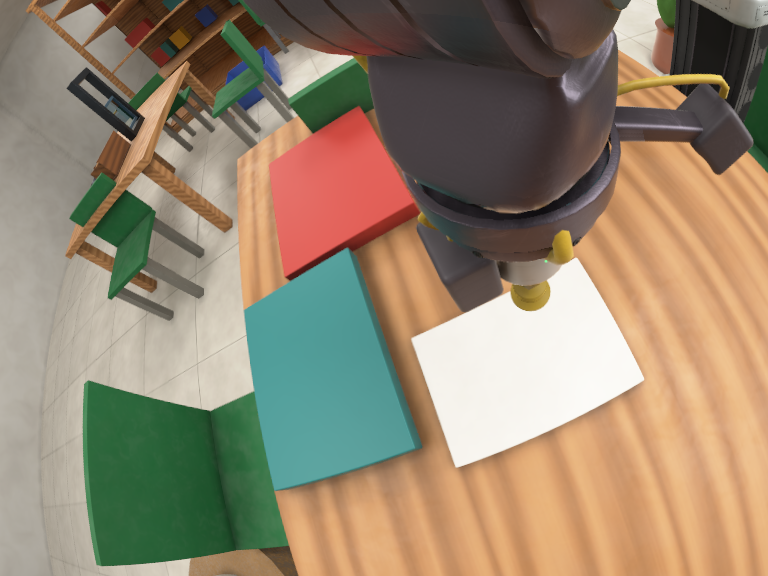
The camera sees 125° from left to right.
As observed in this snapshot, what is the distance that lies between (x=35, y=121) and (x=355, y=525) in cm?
788.6

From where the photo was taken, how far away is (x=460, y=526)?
0.306 m

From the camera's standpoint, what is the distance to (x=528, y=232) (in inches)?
3.22

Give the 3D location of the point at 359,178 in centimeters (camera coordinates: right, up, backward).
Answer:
(-3.8, 17.1, -52.8)

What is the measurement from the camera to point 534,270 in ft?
0.432

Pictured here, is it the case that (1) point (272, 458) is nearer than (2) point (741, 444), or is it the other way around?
(2) point (741, 444)

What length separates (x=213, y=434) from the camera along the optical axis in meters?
0.834

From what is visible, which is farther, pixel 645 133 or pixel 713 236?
pixel 713 236

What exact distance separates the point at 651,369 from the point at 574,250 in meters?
0.166

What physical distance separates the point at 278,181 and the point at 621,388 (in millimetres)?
629

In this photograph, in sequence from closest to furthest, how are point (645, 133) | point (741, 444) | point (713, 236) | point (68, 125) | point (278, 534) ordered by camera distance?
1. point (645, 133)
2. point (741, 444)
3. point (713, 236)
4. point (278, 534)
5. point (68, 125)

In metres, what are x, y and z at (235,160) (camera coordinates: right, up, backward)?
(-1.099, 0.943, -2.320)

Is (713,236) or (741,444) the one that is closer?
(741,444)

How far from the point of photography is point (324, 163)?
0.583 metres

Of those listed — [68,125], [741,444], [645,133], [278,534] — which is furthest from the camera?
[68,125]

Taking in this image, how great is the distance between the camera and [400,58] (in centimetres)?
7.0

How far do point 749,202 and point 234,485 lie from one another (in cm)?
117.0

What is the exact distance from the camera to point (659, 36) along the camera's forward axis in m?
1.019

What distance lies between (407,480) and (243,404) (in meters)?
0.625

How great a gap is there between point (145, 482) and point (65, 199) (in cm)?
664.6

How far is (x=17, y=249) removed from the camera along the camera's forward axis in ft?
10.223

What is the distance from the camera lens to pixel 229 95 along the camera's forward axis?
1851 millimetres

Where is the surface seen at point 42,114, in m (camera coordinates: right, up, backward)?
(-6.178, 3.139, -3.595)
